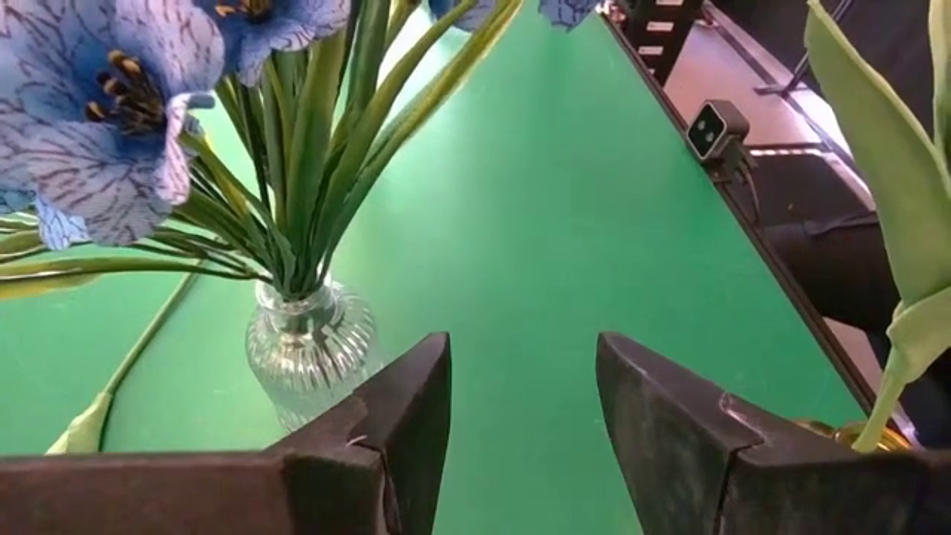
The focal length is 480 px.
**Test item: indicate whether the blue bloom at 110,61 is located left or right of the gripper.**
left

